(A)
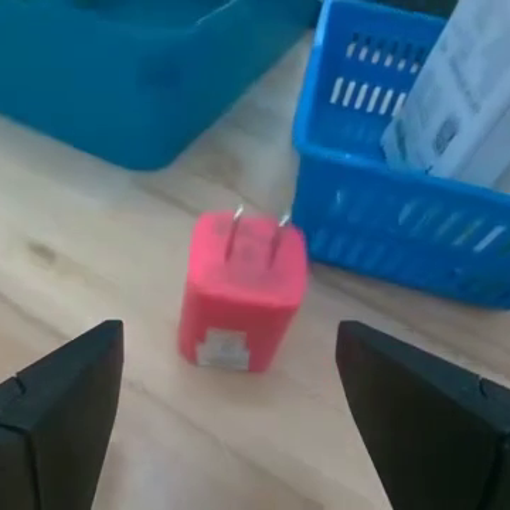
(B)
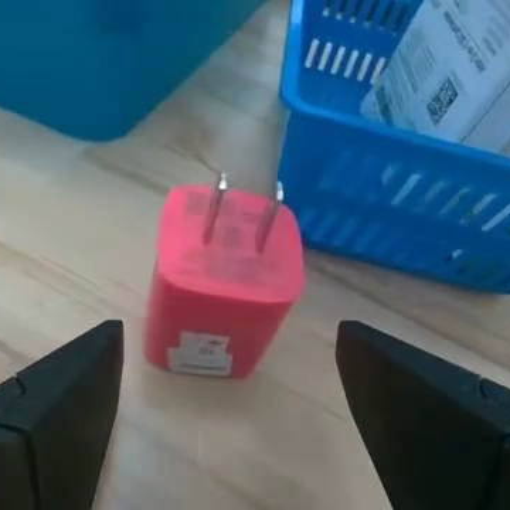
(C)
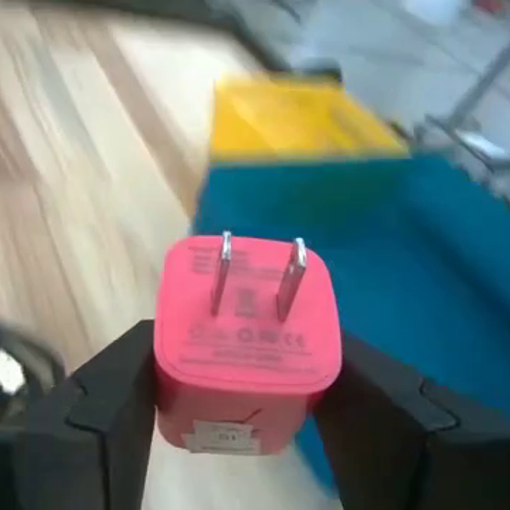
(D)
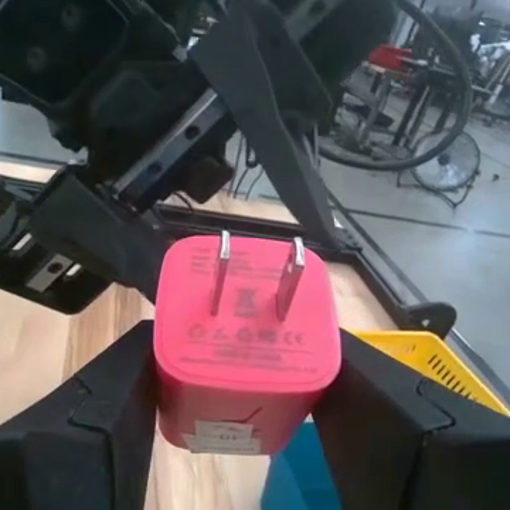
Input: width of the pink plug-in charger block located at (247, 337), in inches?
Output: 1.4 inches
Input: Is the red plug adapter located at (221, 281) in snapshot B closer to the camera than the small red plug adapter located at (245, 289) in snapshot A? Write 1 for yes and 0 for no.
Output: 1
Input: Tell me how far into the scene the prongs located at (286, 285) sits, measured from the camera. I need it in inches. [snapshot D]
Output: 3.4 inches
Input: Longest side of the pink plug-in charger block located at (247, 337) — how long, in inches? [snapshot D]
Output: 1.9 inches
